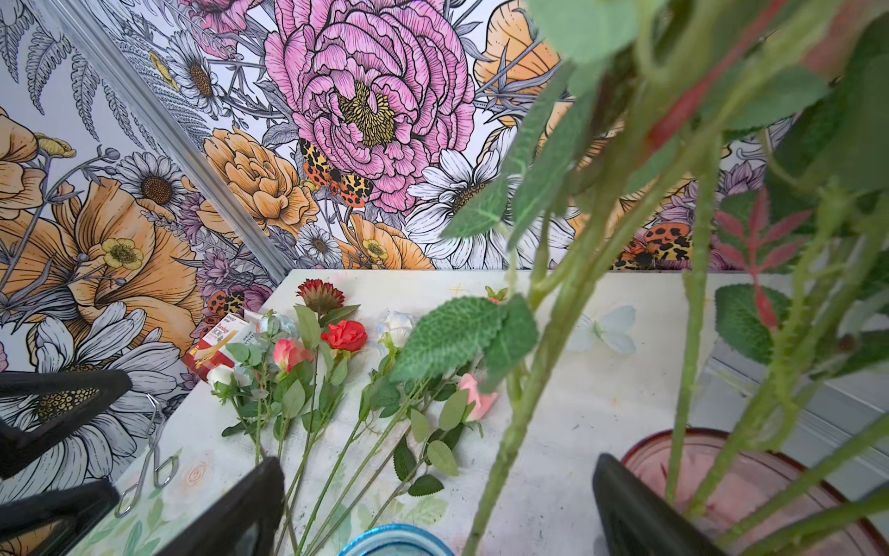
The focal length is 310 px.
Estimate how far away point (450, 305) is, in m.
0.084
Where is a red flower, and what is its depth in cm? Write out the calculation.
Position in the image: (347, 337)
Endpoints: (329, 332), (367, 338)
Size in the image = √((367 − 329)² + (338 − 332)²) = 38 px
Actual size ≈ 6.7 cm
Depth = focal length × actual size / size in the image = 310 × 6.7 / 38 = 54.7 cm
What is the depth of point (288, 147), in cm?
59.8
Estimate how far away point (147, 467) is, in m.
0.547
